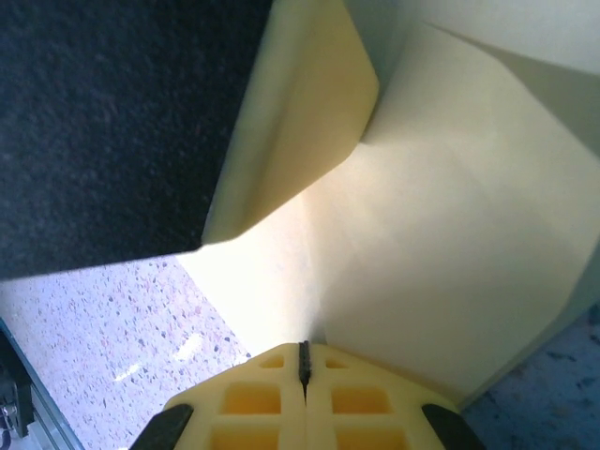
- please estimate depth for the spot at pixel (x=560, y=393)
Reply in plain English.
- In this image, the depth of the spot at pixel (x=560, y=393) is roughly 6.0 cm.
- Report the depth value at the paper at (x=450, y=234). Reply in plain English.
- The depth of the paper at (x=450, y=234) is 6.8 cm.
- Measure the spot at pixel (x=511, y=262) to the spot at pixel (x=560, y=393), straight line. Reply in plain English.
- The straight-line distance between the spot at pixel (x=511, y=262) and the spot at pixel (x=560, y=393) is 2.3 cm.
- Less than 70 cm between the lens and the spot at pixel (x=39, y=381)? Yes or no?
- Yes.
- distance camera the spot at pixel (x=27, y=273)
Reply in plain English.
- Relative to the camera, the spot at pixel (x=27, y=273) sits at a depth of 4.2 cm.
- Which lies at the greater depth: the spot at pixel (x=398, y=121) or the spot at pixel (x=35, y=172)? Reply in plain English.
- Between the spot at pixel (x=35, y=172) and the spot at pixel (x=398, y=121), the one that lies farther from the camera is the spot at pixel (x=398, y=121).
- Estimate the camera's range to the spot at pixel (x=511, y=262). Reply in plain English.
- The depth at the spot at pixel (x=511, y=262) is 6.2 cm.
